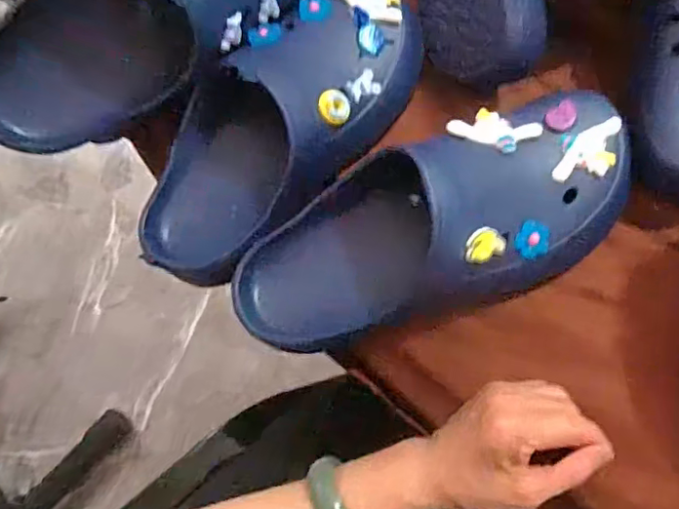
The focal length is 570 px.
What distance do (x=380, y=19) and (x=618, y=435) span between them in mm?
354

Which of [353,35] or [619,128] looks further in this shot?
[353,35]

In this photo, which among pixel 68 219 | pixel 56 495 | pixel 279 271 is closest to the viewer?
pixel 279 271

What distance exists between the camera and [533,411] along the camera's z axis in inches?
13.48

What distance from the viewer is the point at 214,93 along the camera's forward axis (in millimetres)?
431

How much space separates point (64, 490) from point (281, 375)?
0.373 meters

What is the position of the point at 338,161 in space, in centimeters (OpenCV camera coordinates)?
(0.1, -7.0, 42.8)

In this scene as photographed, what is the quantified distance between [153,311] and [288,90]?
2.606 ft

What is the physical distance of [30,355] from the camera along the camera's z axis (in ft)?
3.661

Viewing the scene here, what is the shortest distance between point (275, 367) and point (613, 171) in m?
0.746

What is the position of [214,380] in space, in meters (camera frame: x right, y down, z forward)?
(-0.212, 0.221, 1.074)

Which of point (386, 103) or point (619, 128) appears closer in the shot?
point (619, 128)

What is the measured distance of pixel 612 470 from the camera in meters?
0.369

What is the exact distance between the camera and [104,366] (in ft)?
3.608

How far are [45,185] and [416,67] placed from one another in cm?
95.1

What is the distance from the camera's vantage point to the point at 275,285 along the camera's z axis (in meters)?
0.431

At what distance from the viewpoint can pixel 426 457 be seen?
1.223 ft

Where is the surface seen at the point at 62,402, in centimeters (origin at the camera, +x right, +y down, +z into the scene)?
(-46.3, 25.0, 109.1)

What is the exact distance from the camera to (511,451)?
0.334 meters

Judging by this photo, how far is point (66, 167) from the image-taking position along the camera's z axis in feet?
3.873

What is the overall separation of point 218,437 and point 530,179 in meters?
0.428

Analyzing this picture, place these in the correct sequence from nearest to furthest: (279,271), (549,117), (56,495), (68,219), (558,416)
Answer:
(558,416)
(549,117)
(279,271)
(56,495)
(68,219)
